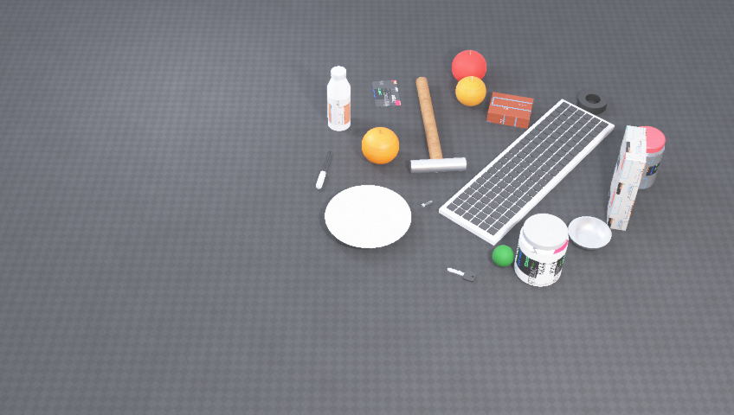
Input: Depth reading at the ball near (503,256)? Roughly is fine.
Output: 1.8 m.
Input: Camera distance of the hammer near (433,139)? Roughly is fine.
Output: 2.0 m.
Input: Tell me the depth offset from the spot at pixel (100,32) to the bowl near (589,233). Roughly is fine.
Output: -0.4 m.
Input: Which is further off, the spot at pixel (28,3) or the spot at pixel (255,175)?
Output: The spot at pixel (28,3).
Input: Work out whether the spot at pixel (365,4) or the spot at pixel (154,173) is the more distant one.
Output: The spot at pixel (365,4).
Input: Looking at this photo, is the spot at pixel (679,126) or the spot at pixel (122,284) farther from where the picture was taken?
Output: The spot at pixel (679,126).
